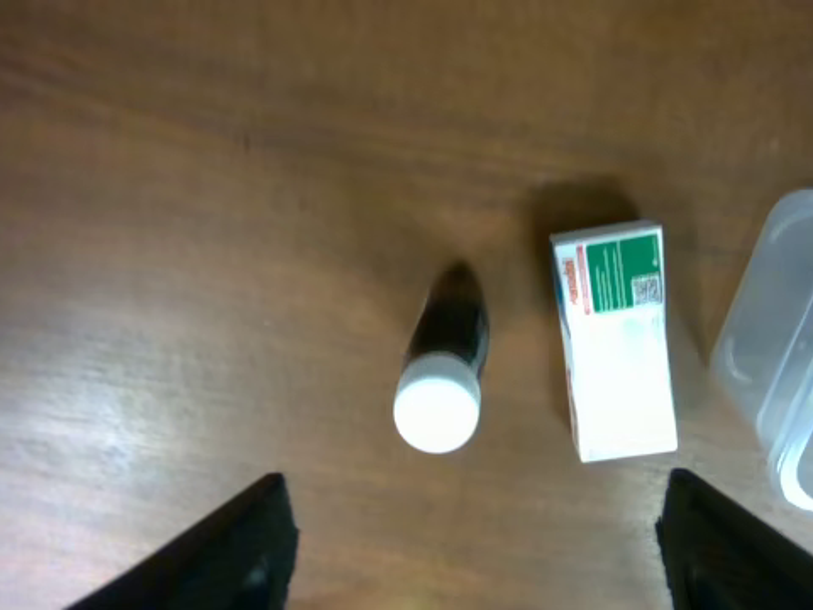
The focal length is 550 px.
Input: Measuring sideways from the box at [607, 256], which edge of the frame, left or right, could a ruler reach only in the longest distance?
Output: left
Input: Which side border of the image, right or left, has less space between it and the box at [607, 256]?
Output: right
